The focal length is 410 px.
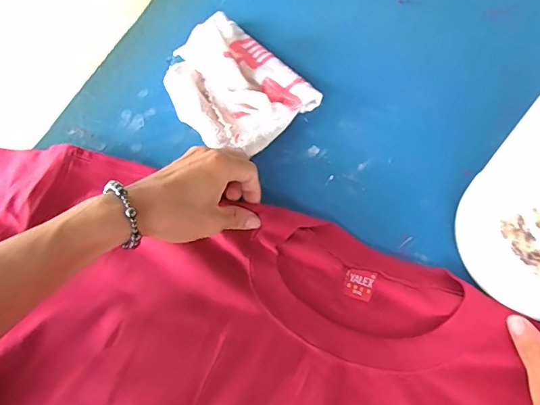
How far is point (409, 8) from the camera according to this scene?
1.662ft

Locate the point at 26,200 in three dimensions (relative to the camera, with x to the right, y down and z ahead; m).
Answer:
(-0.221, -0.001, 0.398)

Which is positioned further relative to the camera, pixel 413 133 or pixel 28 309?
pixel 413 133

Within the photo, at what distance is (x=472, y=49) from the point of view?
466 millimetres

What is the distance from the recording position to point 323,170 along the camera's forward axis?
1.351ft

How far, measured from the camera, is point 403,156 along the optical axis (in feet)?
1.35

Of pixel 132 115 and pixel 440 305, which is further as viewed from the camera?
pixel 132 115

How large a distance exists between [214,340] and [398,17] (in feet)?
1.40

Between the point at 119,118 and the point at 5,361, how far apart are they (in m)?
0.25

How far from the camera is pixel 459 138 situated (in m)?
0.41

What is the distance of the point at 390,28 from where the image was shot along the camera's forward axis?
0.50 m

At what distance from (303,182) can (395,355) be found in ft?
0.59

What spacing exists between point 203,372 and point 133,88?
0.31 meters

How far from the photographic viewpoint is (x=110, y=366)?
1.122 ft

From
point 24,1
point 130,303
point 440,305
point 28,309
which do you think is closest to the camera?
point 28,309

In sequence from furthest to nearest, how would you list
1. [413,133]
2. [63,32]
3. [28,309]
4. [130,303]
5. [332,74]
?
[63,32], [332,74], [413,133], [130,303], [28,309]

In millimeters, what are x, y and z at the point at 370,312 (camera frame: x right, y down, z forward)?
(85, 93, 336)

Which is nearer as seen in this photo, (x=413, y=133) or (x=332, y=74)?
(x=413, y=133)

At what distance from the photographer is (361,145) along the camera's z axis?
0.42m

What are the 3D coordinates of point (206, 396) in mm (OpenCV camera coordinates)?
(-50, 155, 325)

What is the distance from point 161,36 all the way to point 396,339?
411mm

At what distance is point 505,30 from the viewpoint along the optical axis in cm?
46.7

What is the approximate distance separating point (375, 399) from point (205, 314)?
15.8 centimetres
